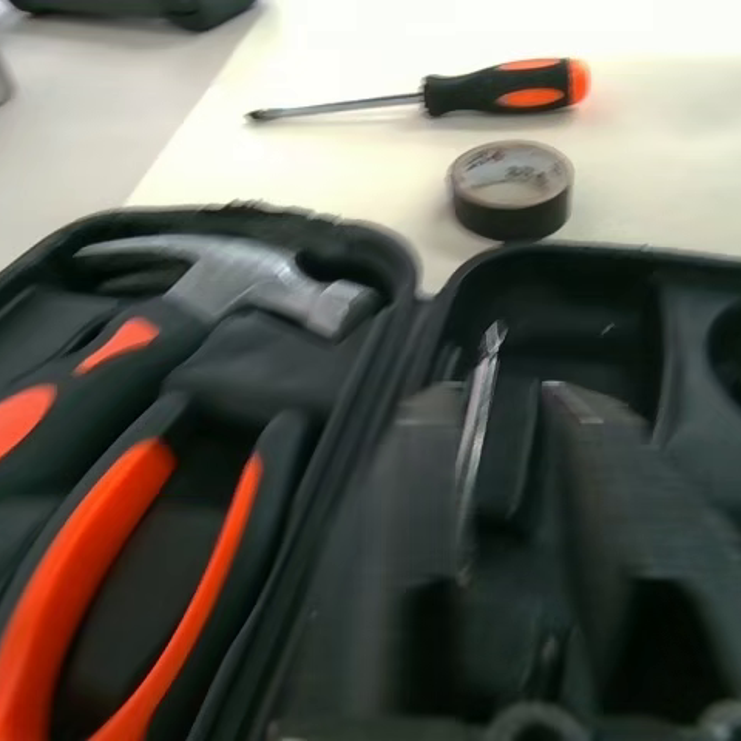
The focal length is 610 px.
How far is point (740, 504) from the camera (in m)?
0.136
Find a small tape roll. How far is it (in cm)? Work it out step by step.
Pixel: (511, 186)
Edge pixels: (451, 190), (570, 190)
Apparent span = 570 - 451 = 119 px
Real span ≈ 4.8 cm
Depth = focal length × real span / apparent span = 610 × 4.8 / 119 = 24.6 cm
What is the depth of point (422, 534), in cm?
6.5
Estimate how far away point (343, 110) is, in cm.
33.4
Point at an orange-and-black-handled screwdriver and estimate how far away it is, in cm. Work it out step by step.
Pixel: (528, 85)
Edge pixels: (247, 114), (588, 80)
Apparent span = √((588 - 247)² + (114 - 80)²) = 343 px
Real span ≈ 18.4 cm
Depth = focal length × real span / apparent span = 610 × 18.4 / 343 = 32.7 cm
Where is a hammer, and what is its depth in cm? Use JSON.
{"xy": [34, 440], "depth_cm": 14.7}
